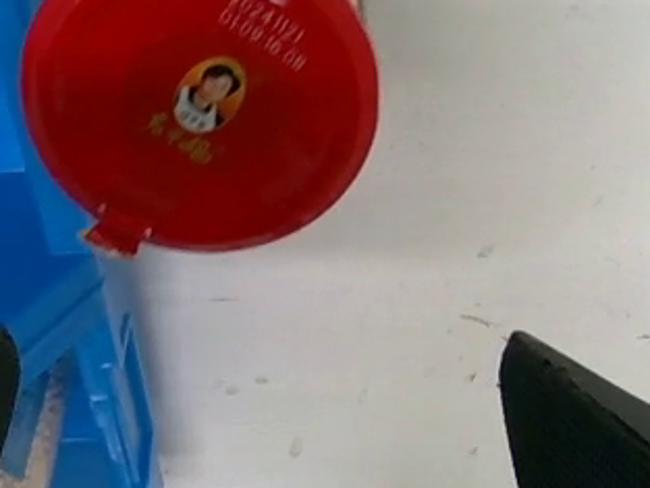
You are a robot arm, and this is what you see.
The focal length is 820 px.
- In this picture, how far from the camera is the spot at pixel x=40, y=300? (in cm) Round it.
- 25 centimeters
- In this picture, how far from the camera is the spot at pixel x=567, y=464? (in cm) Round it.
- 11 centimeters
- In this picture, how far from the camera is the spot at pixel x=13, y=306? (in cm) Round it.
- 24 centimeters
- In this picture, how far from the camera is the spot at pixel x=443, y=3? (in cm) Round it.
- 28 centimeters
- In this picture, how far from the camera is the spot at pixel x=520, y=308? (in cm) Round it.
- 37 centimeters
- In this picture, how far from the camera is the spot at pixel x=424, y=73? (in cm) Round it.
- 29 centimeters
